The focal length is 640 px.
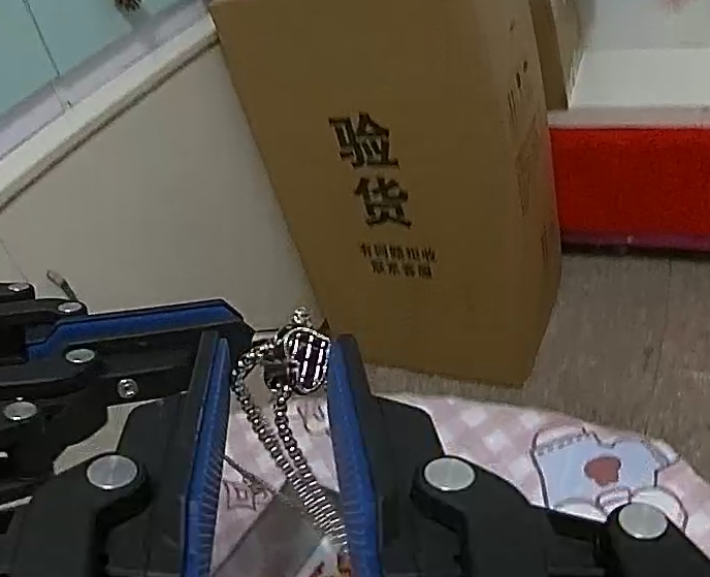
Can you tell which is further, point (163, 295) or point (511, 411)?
point (163, 295)

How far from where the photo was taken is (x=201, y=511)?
81 millimetres

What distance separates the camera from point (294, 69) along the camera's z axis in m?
0.950

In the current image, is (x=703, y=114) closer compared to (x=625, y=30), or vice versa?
(x=703, y=114)

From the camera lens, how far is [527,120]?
1.024m

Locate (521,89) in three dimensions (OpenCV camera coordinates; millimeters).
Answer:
(275, -311, 972)

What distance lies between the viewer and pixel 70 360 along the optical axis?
0.138 m

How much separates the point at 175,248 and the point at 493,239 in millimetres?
519

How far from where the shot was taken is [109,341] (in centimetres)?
15.3

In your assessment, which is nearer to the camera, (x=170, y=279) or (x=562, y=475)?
(x=562, y=475)

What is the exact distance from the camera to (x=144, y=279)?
94.7 centimetres

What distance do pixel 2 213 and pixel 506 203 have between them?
2.416 feet

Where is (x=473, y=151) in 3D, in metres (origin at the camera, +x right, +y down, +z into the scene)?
(0.181, -0.202, 0.938)

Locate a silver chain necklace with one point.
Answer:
(292, 430)

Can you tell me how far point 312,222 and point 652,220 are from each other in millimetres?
722

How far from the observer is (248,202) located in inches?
44.41

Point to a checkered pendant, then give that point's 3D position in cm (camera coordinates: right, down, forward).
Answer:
[303, 349], at (-1.1, 1.4, 14.3)

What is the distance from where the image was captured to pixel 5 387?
0.121 meters

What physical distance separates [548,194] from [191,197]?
67.1cm
